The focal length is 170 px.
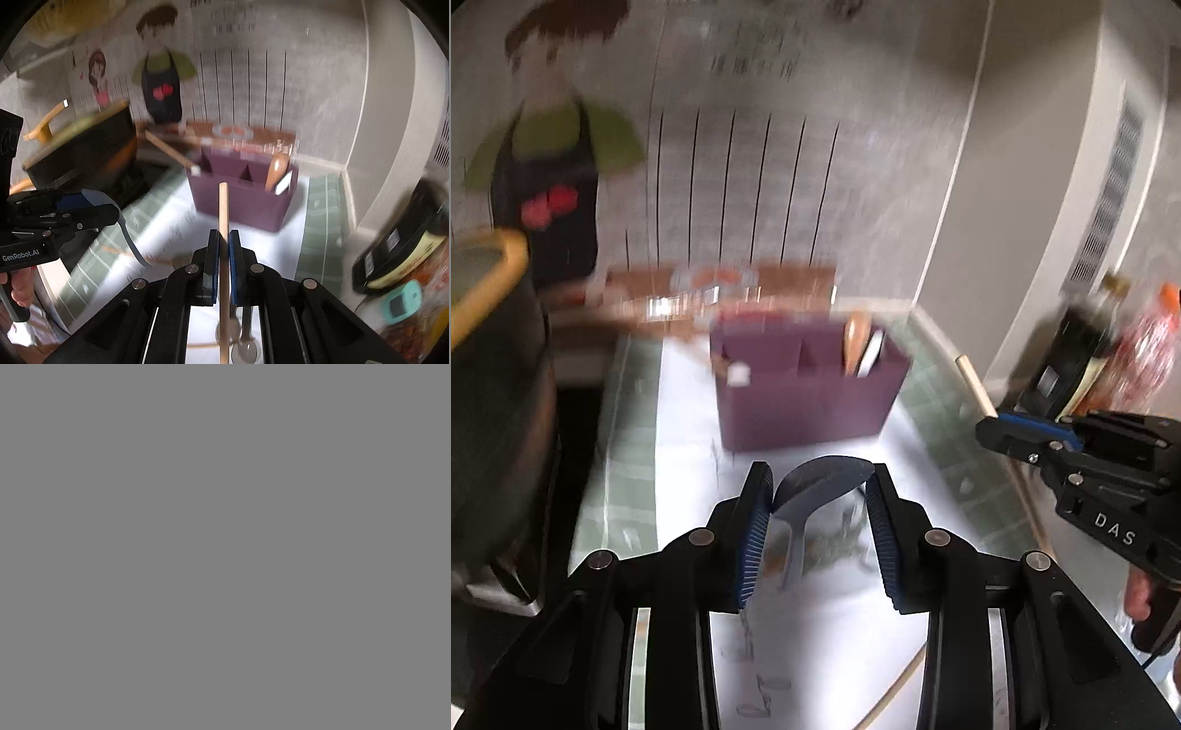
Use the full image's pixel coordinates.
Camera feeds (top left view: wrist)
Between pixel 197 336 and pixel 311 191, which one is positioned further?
pixel 311 191

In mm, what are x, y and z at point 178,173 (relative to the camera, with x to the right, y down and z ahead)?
(-119, -44, 449)

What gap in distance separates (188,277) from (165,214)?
301 millimetres

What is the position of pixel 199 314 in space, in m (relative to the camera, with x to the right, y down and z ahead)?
(-0.035, 0.178, 0.200)

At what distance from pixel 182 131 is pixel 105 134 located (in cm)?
29.1

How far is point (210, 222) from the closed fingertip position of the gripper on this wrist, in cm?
20.9

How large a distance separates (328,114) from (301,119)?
6.7 cm

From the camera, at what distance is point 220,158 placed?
33.6 cm

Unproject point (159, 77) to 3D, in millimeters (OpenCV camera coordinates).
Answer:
(-192, -335, 409)

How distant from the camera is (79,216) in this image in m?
0.093

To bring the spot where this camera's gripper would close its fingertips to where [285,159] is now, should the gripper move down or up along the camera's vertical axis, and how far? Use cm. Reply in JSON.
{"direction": "up", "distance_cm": 8.9}

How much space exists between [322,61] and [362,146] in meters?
0.195

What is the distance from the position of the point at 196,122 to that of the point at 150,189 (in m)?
0.231

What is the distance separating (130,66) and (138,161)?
343 mm

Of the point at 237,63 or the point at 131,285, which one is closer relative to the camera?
the point at 131,285

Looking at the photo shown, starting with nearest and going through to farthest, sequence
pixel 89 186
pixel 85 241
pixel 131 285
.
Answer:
pixel 131 285, pixel 89 186, pixel 85 241

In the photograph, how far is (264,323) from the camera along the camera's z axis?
50mm

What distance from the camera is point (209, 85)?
378 millimetres

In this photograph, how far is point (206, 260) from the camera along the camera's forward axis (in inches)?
3.39

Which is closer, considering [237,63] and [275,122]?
[237,63]

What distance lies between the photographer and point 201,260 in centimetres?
9.0

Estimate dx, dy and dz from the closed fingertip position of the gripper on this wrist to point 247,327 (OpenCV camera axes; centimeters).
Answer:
(3.0, 15.1, 5.0)

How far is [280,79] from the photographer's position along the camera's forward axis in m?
0.304

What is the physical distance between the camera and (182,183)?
1.396ft

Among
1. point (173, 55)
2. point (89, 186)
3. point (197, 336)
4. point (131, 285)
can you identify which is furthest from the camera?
point (173, 55)

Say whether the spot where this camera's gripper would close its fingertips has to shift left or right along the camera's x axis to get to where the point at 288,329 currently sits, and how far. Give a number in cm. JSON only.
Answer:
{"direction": "right", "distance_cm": 2.1}

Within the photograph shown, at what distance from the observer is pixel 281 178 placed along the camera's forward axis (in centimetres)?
29.6
